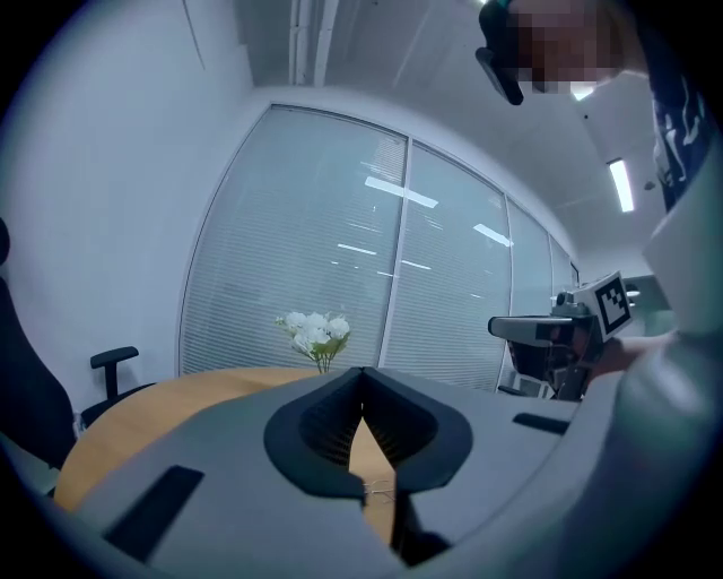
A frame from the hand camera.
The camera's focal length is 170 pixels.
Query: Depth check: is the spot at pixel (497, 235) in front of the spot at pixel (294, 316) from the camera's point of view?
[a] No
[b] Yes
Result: [a] No
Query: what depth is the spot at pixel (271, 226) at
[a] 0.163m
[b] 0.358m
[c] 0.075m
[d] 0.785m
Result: [d] 0.785m
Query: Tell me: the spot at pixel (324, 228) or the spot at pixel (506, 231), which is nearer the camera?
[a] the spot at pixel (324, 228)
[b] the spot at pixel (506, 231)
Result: [a] the spot at pixel (324, 228)
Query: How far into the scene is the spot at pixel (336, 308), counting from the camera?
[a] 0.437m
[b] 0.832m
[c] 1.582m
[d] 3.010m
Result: [b] 0.832m
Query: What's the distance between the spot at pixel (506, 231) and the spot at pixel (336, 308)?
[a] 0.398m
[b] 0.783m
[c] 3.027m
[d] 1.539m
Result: [d] 1.539m
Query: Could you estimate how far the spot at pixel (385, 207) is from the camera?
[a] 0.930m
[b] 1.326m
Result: [a] 0.930m
